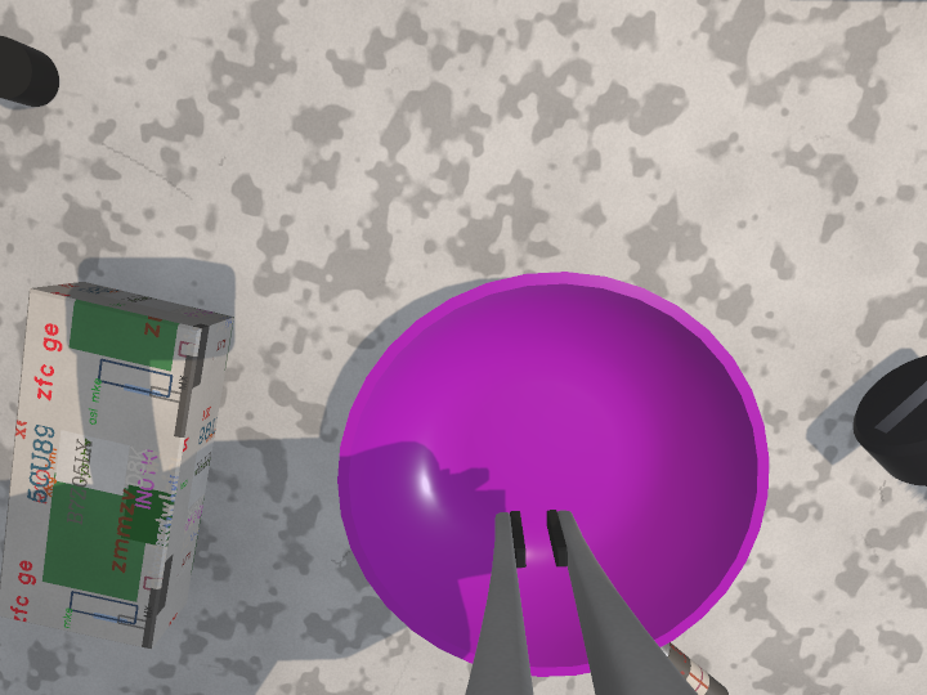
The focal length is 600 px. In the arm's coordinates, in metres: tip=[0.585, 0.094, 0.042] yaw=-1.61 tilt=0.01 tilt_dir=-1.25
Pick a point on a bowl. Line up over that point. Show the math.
Bowl: at (558, 435)
Where the gripper would land: (518, 450)
Gap right in the image: about 0.012 m
Gap up in the image: about 0.003 m
Image right, in the arm's axes = (cos(yaw), sin(yaw)) = (cos(-1.61), sin(-1.61)) = (-0.039, -0.999)
Image up, in the arm's axes = (-sin(yaw), cos(yaw)) = (0.999, -0.039)
Move = gap right * image right + gap up * image up = 0.012 * (-0.039, -0.999) + 0.003 * (0.999, -0.039) = (0.003, -0.012) m
Target = tip + move = (0.585, 0.094) + (0.003, -0.012) = (0.588, 0.082) m
Length of the move = sqrt(0.003^2 + (-0.012)^2) = 0.012 m
Lined up before the move (within 0.02 m)? 0.012 < 0.02, so yes
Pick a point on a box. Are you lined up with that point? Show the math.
Box: at (110, 460)
Where the gripper would land: (518, 450)
Gap right in the image: about -0.113 m
Gap up in the image: about 0.009 m
Image right, in the arm's axes = (cos(yaw), sin(yaw)) = (cos(-1.61), sin(-1.61)) = (-0.039, -0.999)
Image up, in the arm's axes = (-sin(yaw), cos(yaw)) = (0.999, -0.039)
Move = gap right * image right + gap up * image up = -0.113 * (-0.039, -0.999) + 0.009 * (0.999, -0.039) = (0.013, 0.113) m
Target = tip + move = (0.585, 0.094) + (0.013, 0.113) = (0.598, 0.207) m
Length of the move = sqrt(0.013^2 + 0.113^2) = 0.114 m
Lined up (within 0.02 m)? 0.114 >= 0.02, so no
